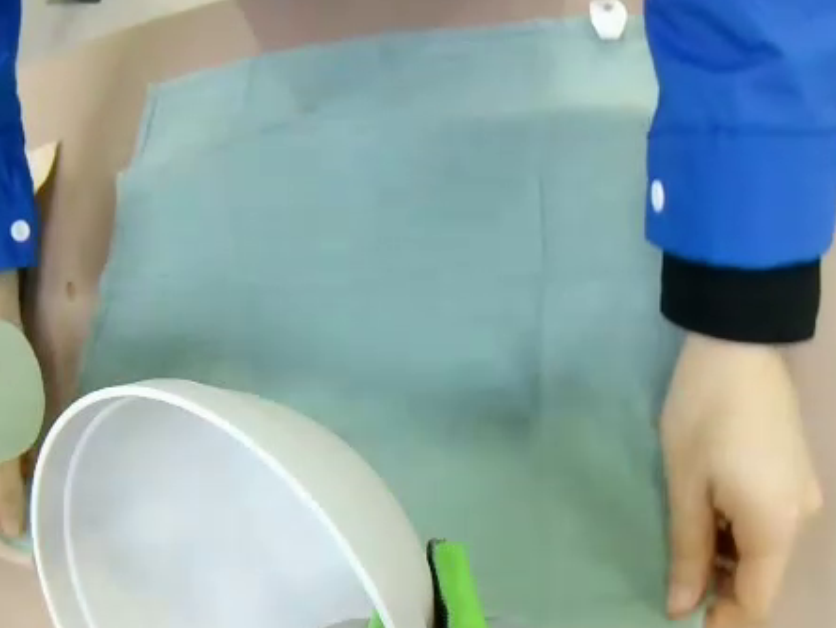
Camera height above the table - 414 mm
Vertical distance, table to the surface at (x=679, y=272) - 83 mm
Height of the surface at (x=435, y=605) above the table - 276 mm
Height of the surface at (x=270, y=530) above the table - 247 mm
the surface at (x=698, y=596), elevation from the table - 43 mm
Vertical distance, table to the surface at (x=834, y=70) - 144 mm
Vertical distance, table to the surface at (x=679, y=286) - 81 mm
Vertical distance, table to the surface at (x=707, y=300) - 90 mm
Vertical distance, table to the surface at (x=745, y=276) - 100 mm
